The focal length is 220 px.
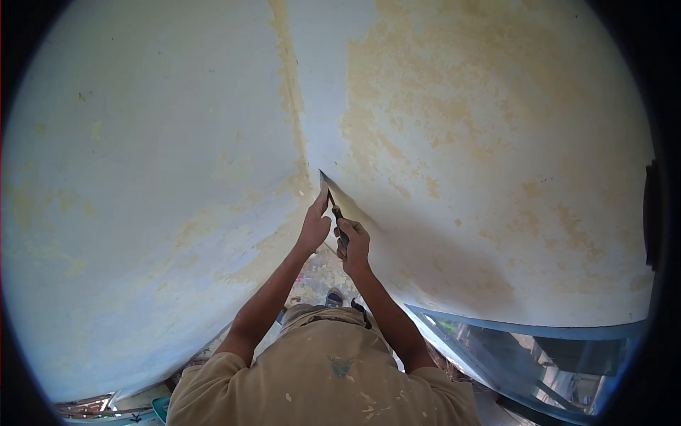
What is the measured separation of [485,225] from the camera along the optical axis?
0.199 meters

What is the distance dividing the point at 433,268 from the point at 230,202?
16.66 inches

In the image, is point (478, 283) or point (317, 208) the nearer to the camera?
point (478, 283)

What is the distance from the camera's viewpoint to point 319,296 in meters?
1.365

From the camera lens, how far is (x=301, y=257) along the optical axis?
405 millimetres

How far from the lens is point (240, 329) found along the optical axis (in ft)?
1.136

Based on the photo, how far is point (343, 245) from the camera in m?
0.455

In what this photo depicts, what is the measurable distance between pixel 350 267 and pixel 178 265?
1.208 feet

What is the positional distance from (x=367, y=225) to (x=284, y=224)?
298mm

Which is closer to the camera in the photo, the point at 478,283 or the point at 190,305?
the point at 478,283

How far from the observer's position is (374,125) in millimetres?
235

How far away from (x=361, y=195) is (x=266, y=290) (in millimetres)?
258

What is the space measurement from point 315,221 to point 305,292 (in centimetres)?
108.2

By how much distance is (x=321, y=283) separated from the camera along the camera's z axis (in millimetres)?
1376

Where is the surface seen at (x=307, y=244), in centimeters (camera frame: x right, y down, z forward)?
(-3.9, 5.4, 40.7)

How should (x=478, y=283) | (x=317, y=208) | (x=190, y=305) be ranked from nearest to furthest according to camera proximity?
(x=478, y=283)
(x=317, y=208)
(x=190, y=305)

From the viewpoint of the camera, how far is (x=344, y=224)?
44.5 cm

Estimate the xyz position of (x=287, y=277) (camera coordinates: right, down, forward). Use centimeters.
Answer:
(-7.7, 11.7, 39.4)

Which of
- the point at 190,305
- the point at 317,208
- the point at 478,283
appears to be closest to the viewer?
the point at 478,283

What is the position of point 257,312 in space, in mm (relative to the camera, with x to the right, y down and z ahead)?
(-131, 182, 363)

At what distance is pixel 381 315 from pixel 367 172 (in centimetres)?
28.8

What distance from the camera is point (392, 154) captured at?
0.251m

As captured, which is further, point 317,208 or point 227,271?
point 227,271
